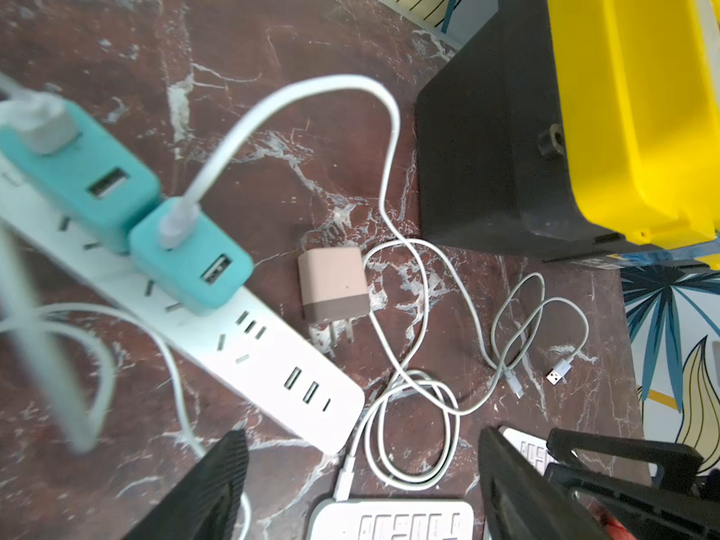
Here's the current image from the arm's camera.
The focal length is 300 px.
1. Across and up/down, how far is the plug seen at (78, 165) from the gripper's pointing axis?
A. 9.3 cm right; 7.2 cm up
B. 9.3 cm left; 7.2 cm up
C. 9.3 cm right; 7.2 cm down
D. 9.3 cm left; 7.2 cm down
B
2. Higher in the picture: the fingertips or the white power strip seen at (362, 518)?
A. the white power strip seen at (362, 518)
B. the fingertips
B
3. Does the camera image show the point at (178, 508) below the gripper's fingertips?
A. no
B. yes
B
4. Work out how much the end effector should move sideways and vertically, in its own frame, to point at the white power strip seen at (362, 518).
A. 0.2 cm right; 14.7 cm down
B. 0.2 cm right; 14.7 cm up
A
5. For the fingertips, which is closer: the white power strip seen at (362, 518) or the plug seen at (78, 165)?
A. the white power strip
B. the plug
B
